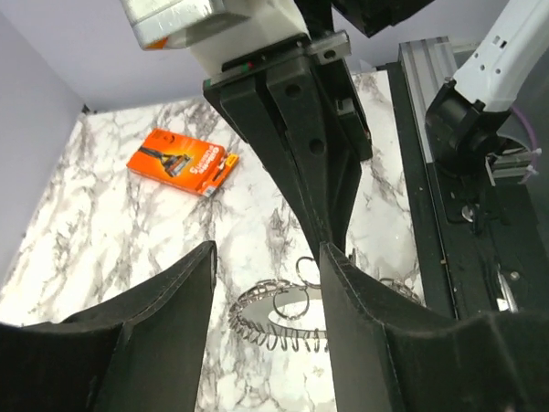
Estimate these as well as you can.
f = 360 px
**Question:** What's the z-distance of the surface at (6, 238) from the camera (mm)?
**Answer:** 667 millimetres

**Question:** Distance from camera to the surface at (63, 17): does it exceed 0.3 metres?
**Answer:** Yep

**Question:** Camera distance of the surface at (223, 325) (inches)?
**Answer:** 20.1 inches

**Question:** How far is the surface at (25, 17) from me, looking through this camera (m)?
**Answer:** 0.699 metres

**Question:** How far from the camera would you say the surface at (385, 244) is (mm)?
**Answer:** 515 millimetres

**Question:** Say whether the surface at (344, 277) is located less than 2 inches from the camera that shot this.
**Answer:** Nope

